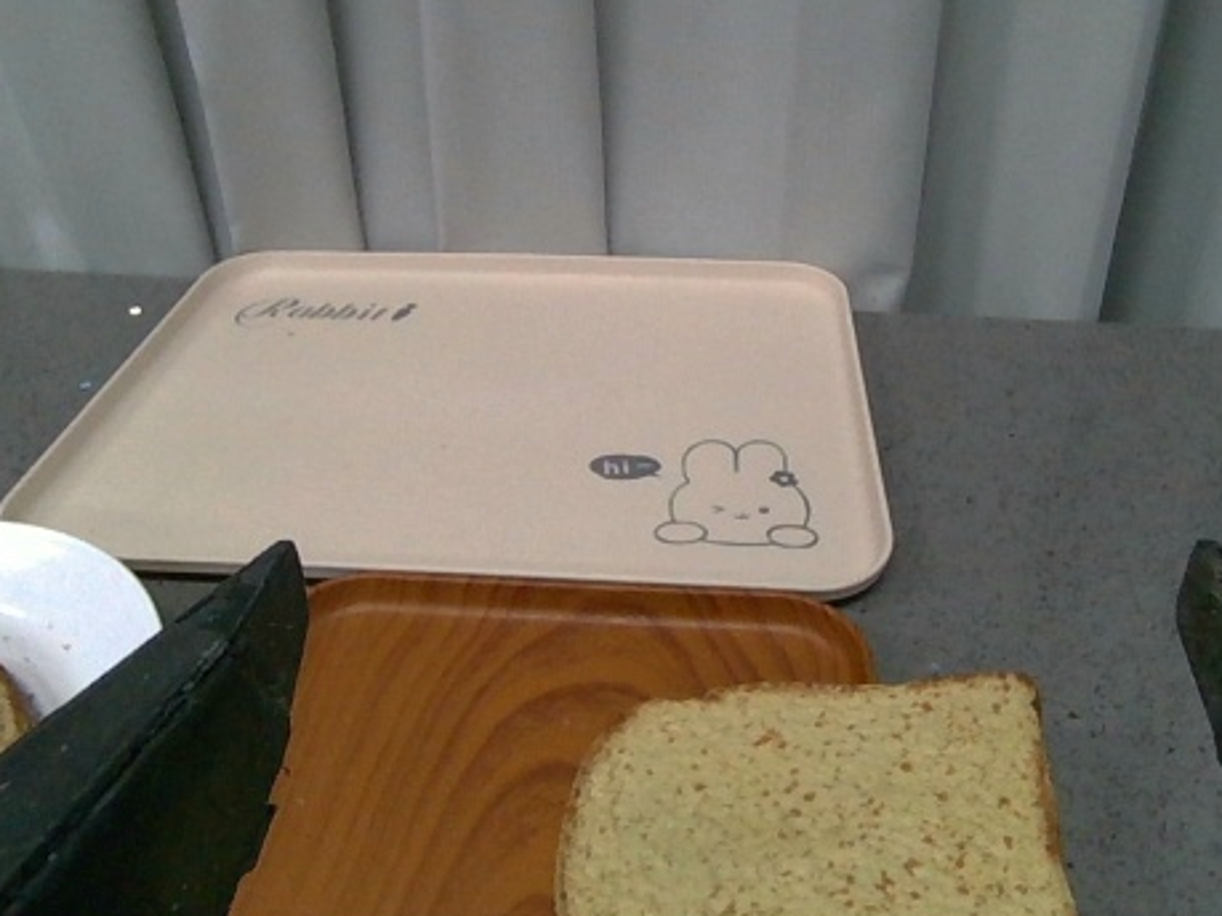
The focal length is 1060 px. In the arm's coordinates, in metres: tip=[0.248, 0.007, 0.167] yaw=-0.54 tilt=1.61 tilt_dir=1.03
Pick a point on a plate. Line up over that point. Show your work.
Plate: pixel (33, 595)
Going straight down, the gripper lands: below the image
Error right in the image ≈ -0.239 m
Error up in the image ≈ 0.220 m
Image right, in the arm's axes = (cos(yaw), sin(yaw)) = (cos(-0.54), sin(-0.54)) = (0.858, -0.514)
Image up, in the arm's axes = (-sin(yaw), cos(yaw)) = (0.514, 0.858)
Move = error right × image right + error up × image up = -0.239 × (0.858, -0.514) + 0.220 × (0.514, 0.858) = (-0.092, 0.312) m
Target = tip + move = (0.248, 0.007) + (-0.092, 0.312) = (0.156, 0.319) m
Length of the move = √((-0.092)² + 0.312²) = 0.325 m
Lined up to begin with (within 0.02 m)? 0.325 ≥ 0.02, so no
